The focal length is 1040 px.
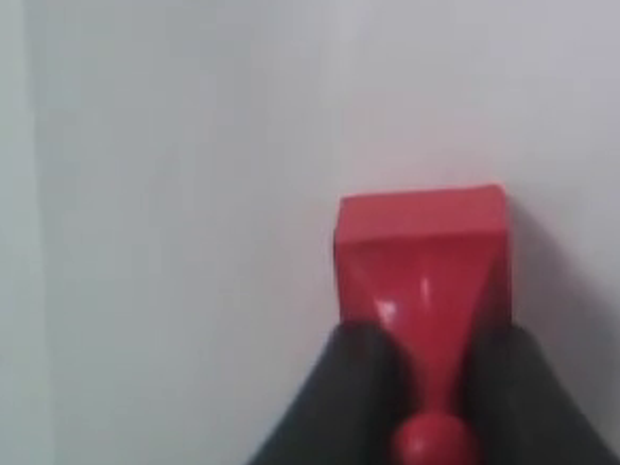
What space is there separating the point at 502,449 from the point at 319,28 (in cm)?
5.8

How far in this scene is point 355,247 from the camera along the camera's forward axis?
0.111m

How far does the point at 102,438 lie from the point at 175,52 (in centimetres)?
5.5

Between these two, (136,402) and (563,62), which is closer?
(563,62)

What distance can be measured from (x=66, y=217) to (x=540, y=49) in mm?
64

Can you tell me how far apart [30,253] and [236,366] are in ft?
0.099

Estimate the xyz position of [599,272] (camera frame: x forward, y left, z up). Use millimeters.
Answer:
(127, -36, -5)

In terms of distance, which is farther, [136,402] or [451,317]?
[136,402]

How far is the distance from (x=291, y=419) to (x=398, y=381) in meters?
0.015

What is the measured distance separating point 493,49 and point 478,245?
2.8 centimetres

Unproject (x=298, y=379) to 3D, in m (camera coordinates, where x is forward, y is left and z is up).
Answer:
(0.138, 0.001, -0.019)

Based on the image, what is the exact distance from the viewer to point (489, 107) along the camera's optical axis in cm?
12.4

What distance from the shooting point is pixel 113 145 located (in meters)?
0.135

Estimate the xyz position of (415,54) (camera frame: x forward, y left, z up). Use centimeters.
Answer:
(12.5, -1.3, 2.2)

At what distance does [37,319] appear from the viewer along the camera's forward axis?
0.473 feet

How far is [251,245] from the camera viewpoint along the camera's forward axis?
0.135m

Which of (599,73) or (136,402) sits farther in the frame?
(136,402)

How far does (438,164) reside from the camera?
4.90 inches

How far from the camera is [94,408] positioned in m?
0.148

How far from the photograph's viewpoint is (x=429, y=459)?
3.83 inches

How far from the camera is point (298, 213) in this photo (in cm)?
13.1
